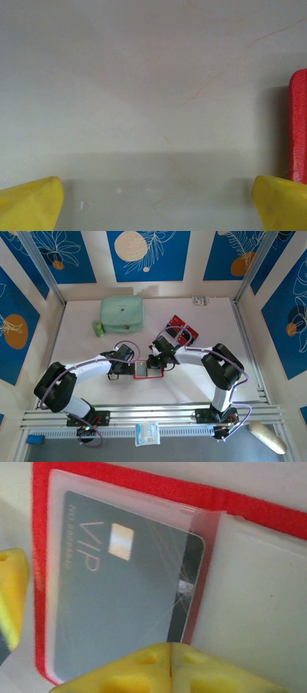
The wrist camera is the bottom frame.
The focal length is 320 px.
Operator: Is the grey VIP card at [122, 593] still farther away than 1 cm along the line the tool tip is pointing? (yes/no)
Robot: yes
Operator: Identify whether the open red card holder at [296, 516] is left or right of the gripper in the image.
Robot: I'm going with right.
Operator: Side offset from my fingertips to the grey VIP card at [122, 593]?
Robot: 1.7 cm to the left.
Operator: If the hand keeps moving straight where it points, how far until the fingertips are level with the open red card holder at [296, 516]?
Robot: Estimated 0.6 cm.
